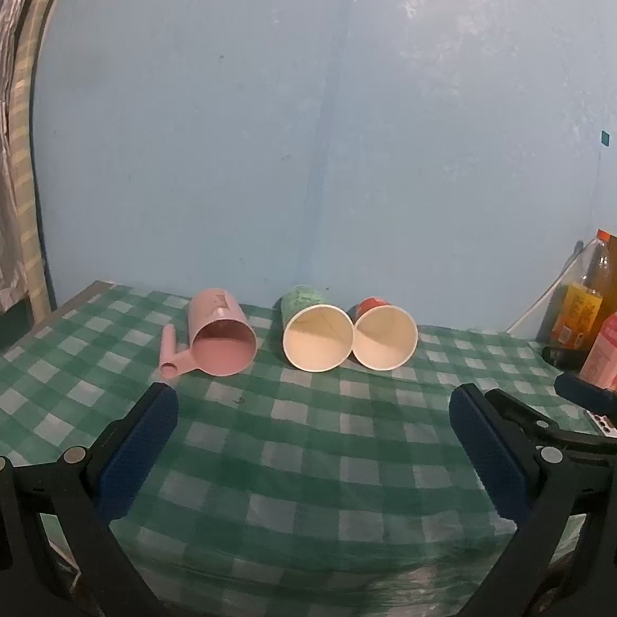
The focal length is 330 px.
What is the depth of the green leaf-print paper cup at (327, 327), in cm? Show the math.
Actual size ≈ 8.5 cm
Edges: (284, 330), (352, 326)
Apparent size = √((352 - 284)² + (330 - 326)²) = 68 px
Distance from the camera = focal length · actual size / apparent size = 330 · 8.5 / 68 = 41.2 cm
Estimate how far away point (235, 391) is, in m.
0.33
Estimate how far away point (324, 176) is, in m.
0.46
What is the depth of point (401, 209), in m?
0.48
